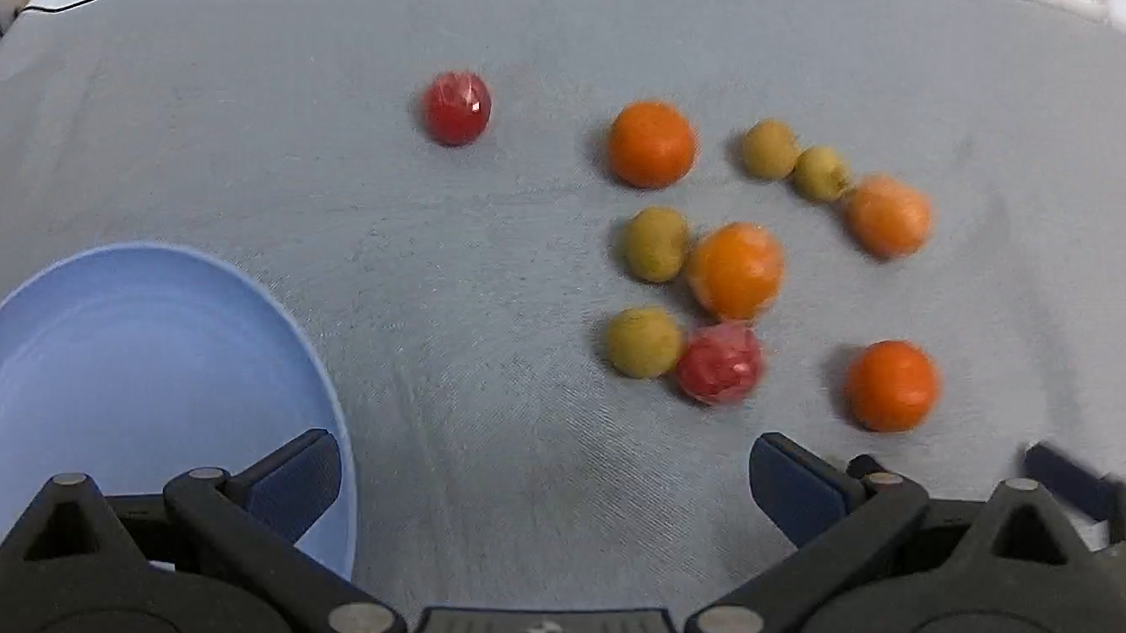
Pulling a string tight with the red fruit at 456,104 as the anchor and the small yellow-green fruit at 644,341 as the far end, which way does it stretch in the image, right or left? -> Right
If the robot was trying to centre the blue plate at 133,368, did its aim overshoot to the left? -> No
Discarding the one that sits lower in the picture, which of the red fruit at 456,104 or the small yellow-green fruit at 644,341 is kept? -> The red fruit
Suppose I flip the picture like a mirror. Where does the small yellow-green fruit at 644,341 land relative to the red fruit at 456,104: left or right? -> Left
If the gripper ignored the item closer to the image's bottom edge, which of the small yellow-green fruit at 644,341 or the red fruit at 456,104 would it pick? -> The red fruit
